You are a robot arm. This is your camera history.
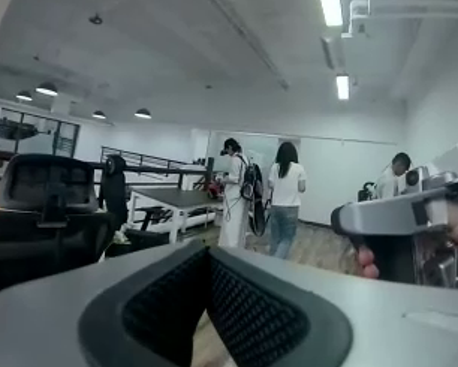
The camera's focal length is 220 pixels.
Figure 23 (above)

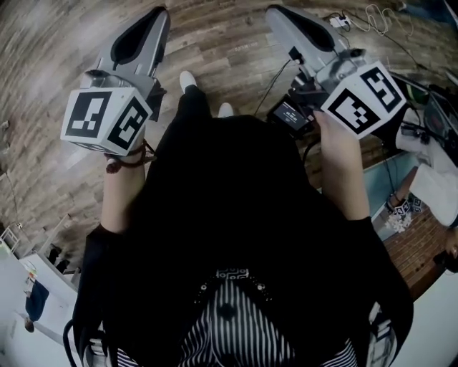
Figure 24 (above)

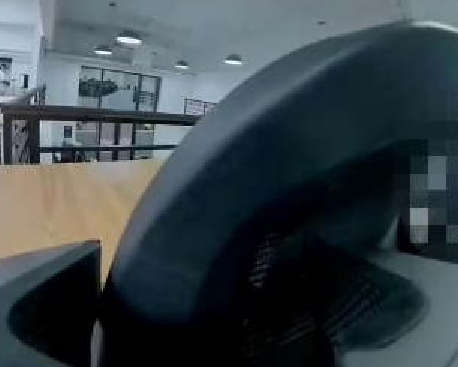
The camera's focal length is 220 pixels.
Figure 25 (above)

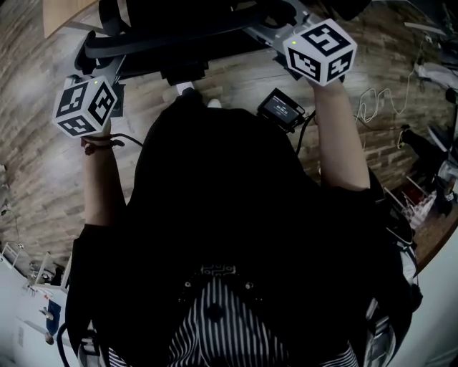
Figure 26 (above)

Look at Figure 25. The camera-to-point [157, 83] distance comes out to 6.49m.
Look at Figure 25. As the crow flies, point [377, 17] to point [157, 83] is 6.32m.
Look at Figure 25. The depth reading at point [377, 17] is 3.54m.
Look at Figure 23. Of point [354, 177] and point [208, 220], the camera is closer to point [208, 220].
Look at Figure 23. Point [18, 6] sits 2.23m from the camera.
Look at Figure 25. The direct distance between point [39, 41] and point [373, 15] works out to 7.18m.
